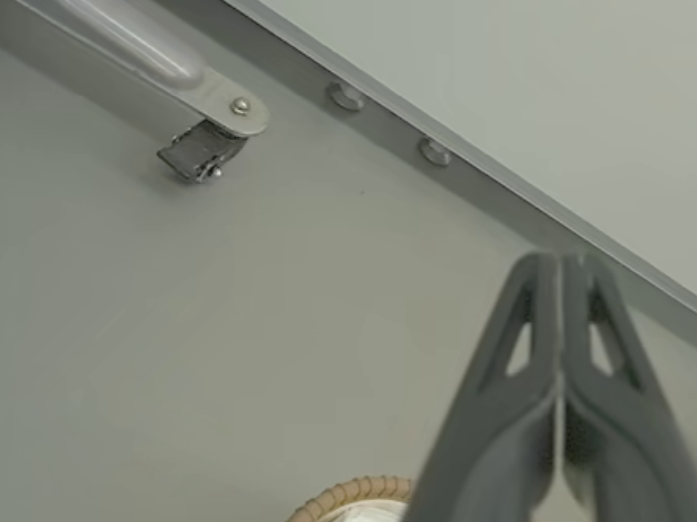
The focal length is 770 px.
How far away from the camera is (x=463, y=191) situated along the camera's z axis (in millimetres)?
802

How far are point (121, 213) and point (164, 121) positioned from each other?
99mm

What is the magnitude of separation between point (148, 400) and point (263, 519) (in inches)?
4.29

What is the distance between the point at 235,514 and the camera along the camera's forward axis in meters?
0.530

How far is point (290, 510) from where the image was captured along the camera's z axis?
1.793ft

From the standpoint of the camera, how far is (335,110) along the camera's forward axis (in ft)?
2.555

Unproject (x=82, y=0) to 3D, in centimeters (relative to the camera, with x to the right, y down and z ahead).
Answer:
(-17.8, -18.1, 57.4)

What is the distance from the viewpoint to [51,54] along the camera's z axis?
65.7 cm

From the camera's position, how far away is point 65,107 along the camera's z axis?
64.0 centimetres

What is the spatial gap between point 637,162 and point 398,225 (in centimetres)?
23.4

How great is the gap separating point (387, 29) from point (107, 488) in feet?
1.345

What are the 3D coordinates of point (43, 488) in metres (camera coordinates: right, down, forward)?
(-0.170, 0.130, 0.493)

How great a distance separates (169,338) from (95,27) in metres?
0.224

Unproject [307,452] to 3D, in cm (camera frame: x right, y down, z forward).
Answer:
(-2.6, 13.6, 57.2)

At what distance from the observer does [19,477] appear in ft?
1.615

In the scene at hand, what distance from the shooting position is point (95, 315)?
0.564 meters

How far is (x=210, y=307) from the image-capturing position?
60.3 centimetres

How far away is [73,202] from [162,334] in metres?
0.117
